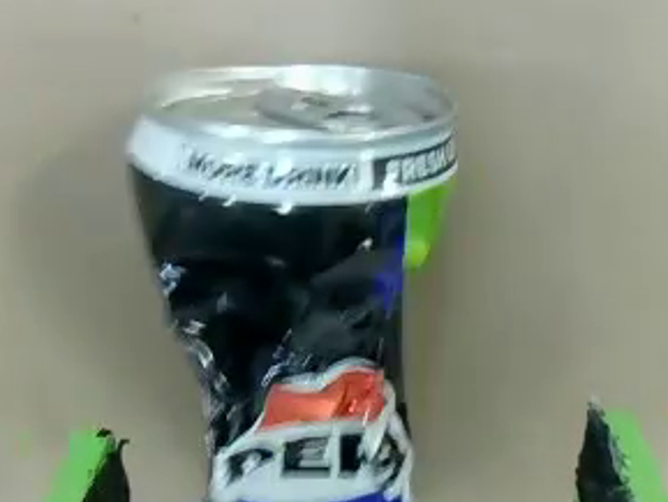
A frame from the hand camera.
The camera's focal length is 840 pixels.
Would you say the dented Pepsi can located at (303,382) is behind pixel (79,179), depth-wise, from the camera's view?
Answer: no
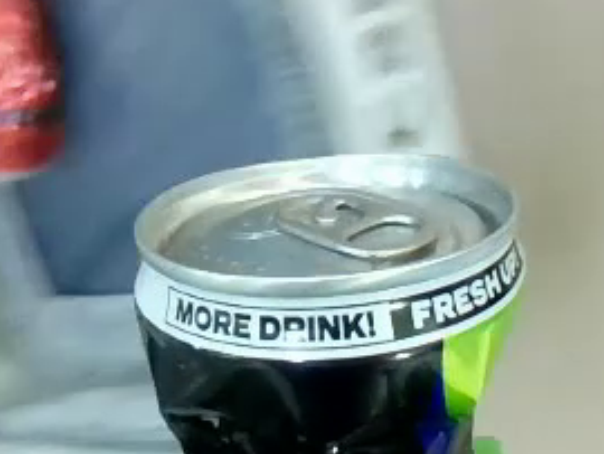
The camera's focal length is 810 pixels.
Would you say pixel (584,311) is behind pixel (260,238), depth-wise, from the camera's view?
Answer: yes
